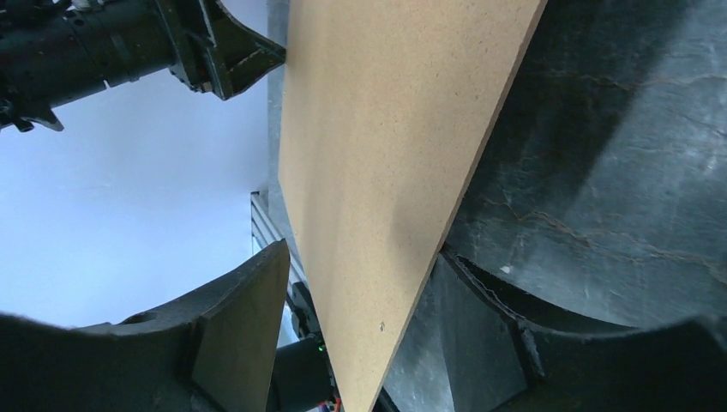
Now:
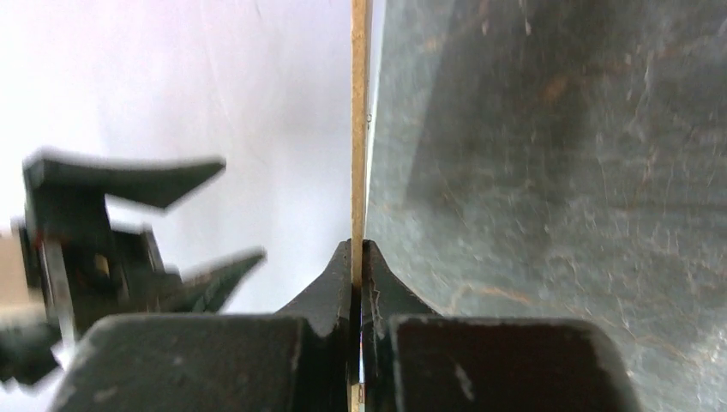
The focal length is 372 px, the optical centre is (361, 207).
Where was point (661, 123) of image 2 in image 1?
out of view
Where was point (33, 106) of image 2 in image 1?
out of view
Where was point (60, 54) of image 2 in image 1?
out of view
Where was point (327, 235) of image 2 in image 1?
[235, 149]
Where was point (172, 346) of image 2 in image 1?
on the gripper
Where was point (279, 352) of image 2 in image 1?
on the gripper
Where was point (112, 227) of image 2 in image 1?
out of view
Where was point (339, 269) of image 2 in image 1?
on the gripper
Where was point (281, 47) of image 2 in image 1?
out of view
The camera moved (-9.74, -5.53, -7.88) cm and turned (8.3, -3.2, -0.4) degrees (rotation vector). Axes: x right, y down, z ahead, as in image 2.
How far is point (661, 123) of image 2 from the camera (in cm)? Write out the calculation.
In image 1: out of view, so can't triangulate
Estimated depth: about 21.3 cm
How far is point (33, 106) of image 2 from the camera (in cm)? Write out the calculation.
In image 1: out of view, so can't triangulate
Estimated depth: about 41.1 cm
